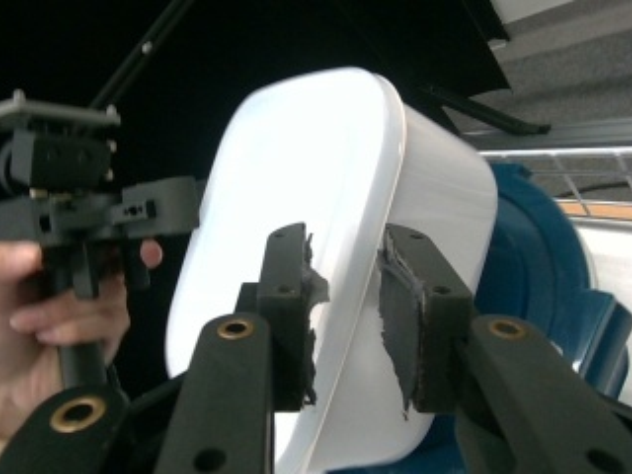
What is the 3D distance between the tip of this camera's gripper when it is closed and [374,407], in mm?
48

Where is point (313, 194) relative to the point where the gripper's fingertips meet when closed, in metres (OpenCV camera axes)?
(-0.008, -0.020, 0.024)

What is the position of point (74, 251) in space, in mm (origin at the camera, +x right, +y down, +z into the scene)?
(-123, 8, 215)

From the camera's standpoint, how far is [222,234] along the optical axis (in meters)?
0.19

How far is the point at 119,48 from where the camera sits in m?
1.00

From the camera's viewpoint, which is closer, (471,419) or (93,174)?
(471,419)

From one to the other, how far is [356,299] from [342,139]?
0.05m

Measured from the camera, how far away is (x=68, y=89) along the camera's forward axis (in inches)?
37.63

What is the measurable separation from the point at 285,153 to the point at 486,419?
0.12 metres

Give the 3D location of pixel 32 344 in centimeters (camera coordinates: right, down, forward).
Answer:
(-16.6, 6.3, 24.6)

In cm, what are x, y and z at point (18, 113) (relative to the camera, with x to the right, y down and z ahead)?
(-16.4, -6.8, 23.2)

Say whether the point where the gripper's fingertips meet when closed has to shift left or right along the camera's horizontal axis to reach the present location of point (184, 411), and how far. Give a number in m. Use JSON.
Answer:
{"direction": "left", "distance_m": 0.023}

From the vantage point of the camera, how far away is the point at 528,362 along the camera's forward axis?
2.45 inches

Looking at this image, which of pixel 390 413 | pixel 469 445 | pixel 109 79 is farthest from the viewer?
pixel 109 79

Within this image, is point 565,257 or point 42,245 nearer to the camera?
point 565,257

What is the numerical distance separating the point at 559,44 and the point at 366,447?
5.609 feet

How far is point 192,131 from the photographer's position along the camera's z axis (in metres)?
1.11

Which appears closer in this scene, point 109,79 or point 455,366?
point 455,366

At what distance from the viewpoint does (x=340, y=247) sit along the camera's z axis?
0.358 ft

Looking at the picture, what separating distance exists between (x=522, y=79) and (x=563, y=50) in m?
0.15

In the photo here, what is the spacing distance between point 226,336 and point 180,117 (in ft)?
3.69

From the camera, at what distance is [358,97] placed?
12.4 cm

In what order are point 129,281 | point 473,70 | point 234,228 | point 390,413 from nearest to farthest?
point 390,413, point 234,228, point 129,281, point 473,70

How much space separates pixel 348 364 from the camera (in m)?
0.11

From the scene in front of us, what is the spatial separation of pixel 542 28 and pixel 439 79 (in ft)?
1.66

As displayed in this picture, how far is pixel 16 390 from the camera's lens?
0.825ft

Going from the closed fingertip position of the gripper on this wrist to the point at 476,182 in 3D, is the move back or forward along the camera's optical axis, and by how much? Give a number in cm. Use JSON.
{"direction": "forward", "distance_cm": 4.8}
